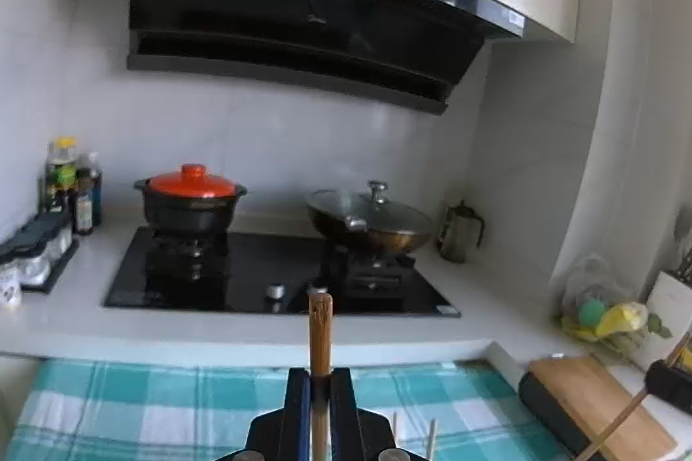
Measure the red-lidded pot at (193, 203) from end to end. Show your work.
Actual size ≈ 21.8 cm
Edge pixels: (145, 218), (240, 185)
Size in pixels = √((240 - 145)² + (218 - 185)²) = 101 px
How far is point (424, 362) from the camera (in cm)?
78.0
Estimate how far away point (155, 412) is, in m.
0.546
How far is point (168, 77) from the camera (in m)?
0.942
